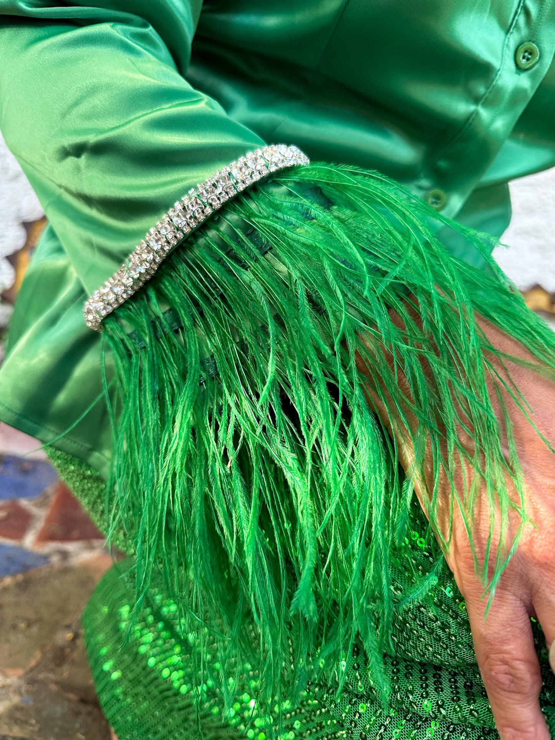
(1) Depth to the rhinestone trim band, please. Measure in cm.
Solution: 26.3
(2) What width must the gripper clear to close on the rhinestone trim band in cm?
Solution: 1.1
